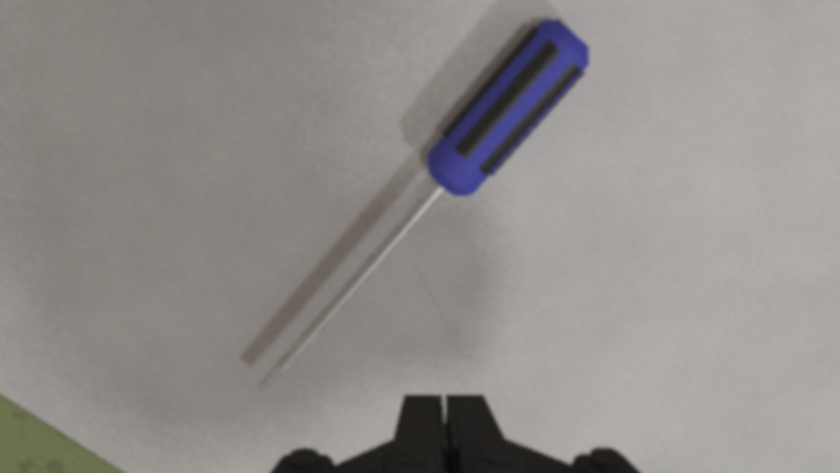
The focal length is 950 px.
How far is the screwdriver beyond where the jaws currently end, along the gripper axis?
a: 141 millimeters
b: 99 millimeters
b
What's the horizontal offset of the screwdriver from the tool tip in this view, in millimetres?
Right by 13 millimeters
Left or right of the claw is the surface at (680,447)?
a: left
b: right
b
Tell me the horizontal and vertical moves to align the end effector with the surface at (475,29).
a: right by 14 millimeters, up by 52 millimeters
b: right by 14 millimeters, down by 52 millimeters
a
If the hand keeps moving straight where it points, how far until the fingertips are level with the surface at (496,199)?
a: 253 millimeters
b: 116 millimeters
b
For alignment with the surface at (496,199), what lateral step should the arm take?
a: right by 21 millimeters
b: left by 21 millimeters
a
